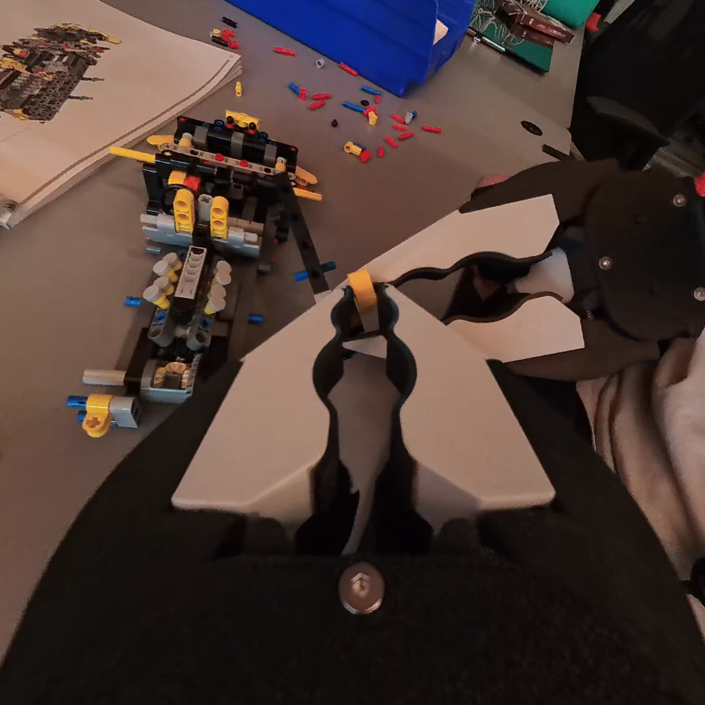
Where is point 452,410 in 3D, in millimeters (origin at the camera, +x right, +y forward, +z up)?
(22, 81, -12)

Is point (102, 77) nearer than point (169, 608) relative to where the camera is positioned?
No

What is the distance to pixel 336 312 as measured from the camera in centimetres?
11.6

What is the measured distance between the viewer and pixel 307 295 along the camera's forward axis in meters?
0.252

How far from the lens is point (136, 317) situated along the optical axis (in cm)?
21.2

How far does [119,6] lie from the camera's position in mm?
364

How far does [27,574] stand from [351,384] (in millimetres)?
154

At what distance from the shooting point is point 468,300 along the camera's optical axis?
0.268m

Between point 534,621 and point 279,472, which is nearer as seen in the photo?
point 534,621

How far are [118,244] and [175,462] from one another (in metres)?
0.209

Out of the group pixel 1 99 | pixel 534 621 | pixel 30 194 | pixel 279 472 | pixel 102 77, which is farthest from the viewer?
pixel 102 77

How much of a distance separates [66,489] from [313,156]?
29.5cm

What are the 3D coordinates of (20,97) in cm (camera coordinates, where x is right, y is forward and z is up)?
(-23.0, 26.2, 17.8)

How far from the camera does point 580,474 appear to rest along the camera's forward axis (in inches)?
2.70

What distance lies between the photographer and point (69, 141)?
0.835 feet

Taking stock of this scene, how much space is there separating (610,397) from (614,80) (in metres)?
1.153

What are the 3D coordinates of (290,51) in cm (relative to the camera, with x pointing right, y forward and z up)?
(-6.9, 41.0, 34.3)

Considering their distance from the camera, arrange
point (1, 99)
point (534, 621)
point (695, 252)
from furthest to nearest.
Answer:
point (1, 99)
point (695, 252)
point (534, 621)

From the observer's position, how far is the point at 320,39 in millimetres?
425

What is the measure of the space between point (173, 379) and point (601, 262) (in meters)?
0.195

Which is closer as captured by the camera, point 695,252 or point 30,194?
point 695,252

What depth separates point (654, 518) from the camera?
0.244m
